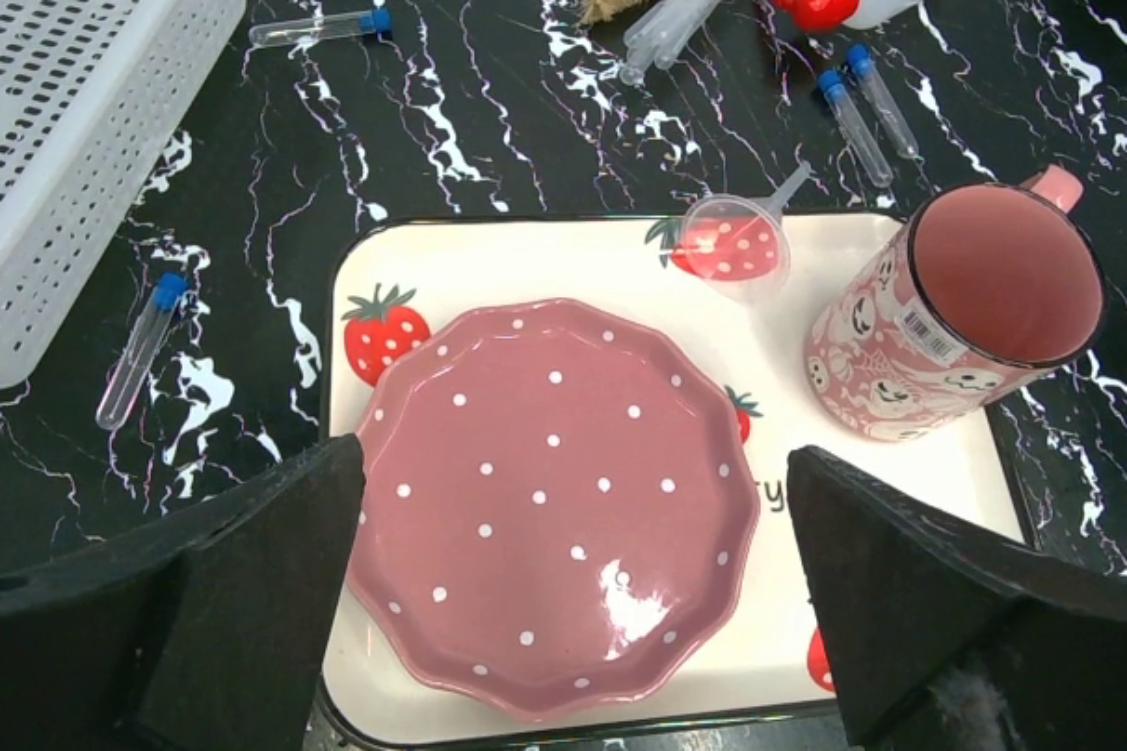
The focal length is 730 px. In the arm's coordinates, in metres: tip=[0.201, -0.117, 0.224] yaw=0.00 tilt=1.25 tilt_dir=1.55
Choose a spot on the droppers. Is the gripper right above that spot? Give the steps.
Droppers: pixel (687, 4)
Where the gripper would land: (543, 569)
Gap right in the image ≈ 0.077 m
Gap up in the image ≈ 0.343 m
Image right, in the arm's axes = (cos(yaw), sin(yaw)) = (cos(0.00), sin(0.00)) = (1.000, 0.000)
Image up, in the arm's axes = (-sin(yaw), cos(yaw)) = (0.000, 1.000)
Move = gap right * image right + gap up * image up = 0.077 * (1.000, 0.000) + 0.343 * (0.000, 1.000) = (0.077, 0.343) m
Goal = tip + move = (0.201, -0.117) + (0.077, 0.343) = (0.278, 0.226) m
Length of the move = sqrt(0.077^2 + 0.343^2) = 0.352 m
Lined up (within 0.02 m)? 0.352 >= 0.02, so no
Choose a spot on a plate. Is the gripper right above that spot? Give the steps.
Plate: pixel (549, 543)
Where the gripper would land: (543, 569)
Gap right in the image ≈ 0.003 m
Gap up in the image ≈ 0.012 m
Image right, in the arm's axes = (cos(yaw), sin(yaw)) = (cos(0.00), sin(0.00)) = (1.000, 0.000)
Image up, in the arm's axes = (-sin(yaw), cos(yaw)) = (0.000, 1.000)
Move = gap right * image right + gap up * image up = 0.003 * (1.000, 0.000) + 0.012 * (0.000, 1.000) = (0.003, 0.012) m
Goal = tip + move = (0.201, -0.117) + (0.003, 0.012) = (0.204, -0.105) m
Length of the move = sqrt(0.003^2 + 0.012^2) = 0.012 m
Lined up (within 0.02 m)? 0.012 < 0.02, so yes
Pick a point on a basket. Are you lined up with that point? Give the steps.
Basket: pixel (84, 97)
Where the gripper would land: (543, 569)
Gap right in the image ≈ -0.205 m
Gap up in the image ≈ 0.179 m
Image right, in the arm's axes = (cos(yaw), sin(yaw)) = (cos(0.00), sin(0.00)) = (1.000, 0.000)
Image up, in the arm's axes = (-sin(yaw), cos(yaw)) = (0.000, 1.000)
Move = gap right * image right + gap up * image up = -0.205 * (1.000, 0.000) + 0.179 * (0.000, 1.000) = (-0.205, 0.179) m
Goal = tip + move = (0.201, -0.117) + (-0.205, 0.179) = (-0.004, 0.062) m
Length of the move = sqrt((-0.205)^2 + 0.179^2) = 0.272 m
Lined up (within 0.02 m)? 0.272 >= 0.02, so no
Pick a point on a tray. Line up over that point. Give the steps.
Tray: pixel (365, 285)
Where the gripper would land: (543, 569)
Gap right in the image ≈ -0.100 m
Gap up in the image ≈ 0.146 m
Image right, in the arm's axes = (cos(yaw), sin(yaw)) = (cos(0.00), sin(0.00)) = (1.000, 0.000)
Image up, in the arm's axes = (-sin(yaw), cos(yaw)) = (0.000, 1.000)
Move = gap right * image right + gap up * image up = -0.100 * (1.000, 0.000) + 0.146 * (0.000, 1.000) = (-0.100, 0.146) m
Goal = tip + move = (0.201, -0.117) + (-0.100, 0.146) = (0.101, 0.029) m
Length of the move = sqrt((-0.100)^2 + 0.146^2) = 0.177 m
Lined up before the move (within 0.02 m)? 0.177 >= 0.02, so no
